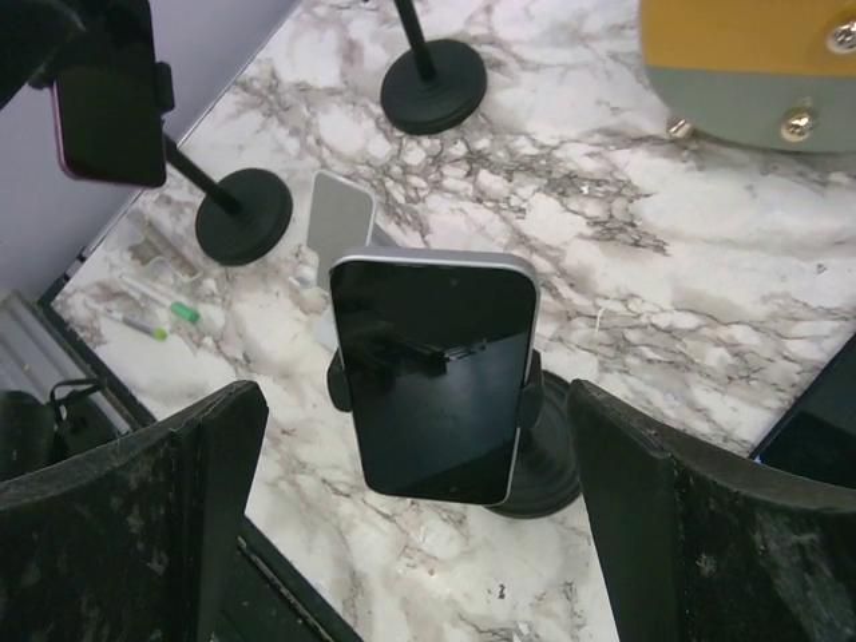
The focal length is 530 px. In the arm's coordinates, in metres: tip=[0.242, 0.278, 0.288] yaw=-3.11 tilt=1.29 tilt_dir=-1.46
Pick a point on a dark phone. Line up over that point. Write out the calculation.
Dark phone: pixel (809, 444)
Spot straight below the gripper: (475, 445)
Gap right in the image ≈ 0.184 m
Gap up in the image ≈ 0.019 m
Image right, in the arm's axes = (cos(yaw), sin(yaw)) = (cos(-3.11), sin(-3.11)) = (-1.000, -0.032)
Image up, in the arm's axes = (-sin(yaw), cos(yaw)) = (0.032, -1.000)
Move = gap right · image right + gap up · image up = 0.184 · (-1.000, -0.032) + 0.019 · (0.032, -1.000) = (-0.183, -0.025) m
New position = tip + move = (0.242, 0.278) + (-0.183, -0.025) = (0.059, 0.253) m
Distance to move = √((-0.183)² + (-0.025)²) = 0.185 m
Already lined up (within 0.02 m)? 0.185 ≥ 0.02, so no
